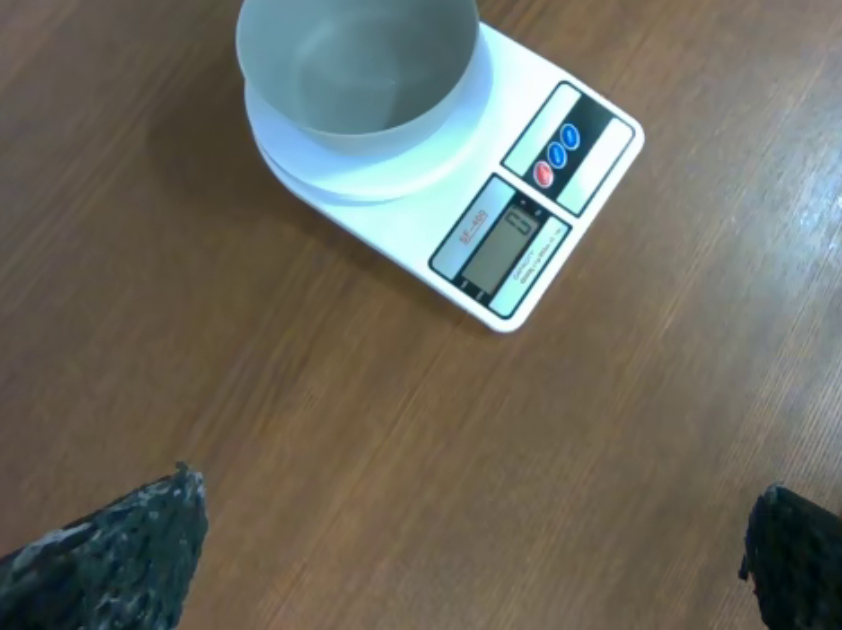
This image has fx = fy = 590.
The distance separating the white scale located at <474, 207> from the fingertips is twenty-five centimetres.
